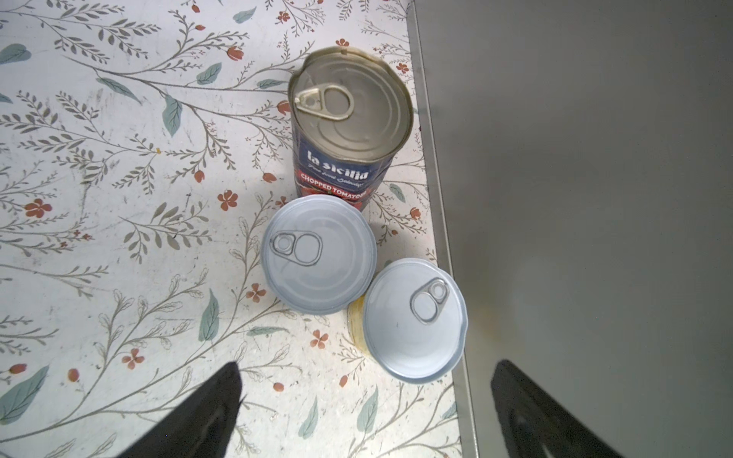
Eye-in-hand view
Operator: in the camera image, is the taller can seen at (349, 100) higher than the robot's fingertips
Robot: Yes.
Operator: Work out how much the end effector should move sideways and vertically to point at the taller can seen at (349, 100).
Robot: Left 0.8 cm and up 8.3 cm.
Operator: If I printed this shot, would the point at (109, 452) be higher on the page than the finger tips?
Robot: No.
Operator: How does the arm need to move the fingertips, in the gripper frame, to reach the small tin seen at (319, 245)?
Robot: Left 2.9 cm, up 0.2 cm and forward 8.7 cm.
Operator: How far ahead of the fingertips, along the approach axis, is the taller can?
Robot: 10.5 cm.
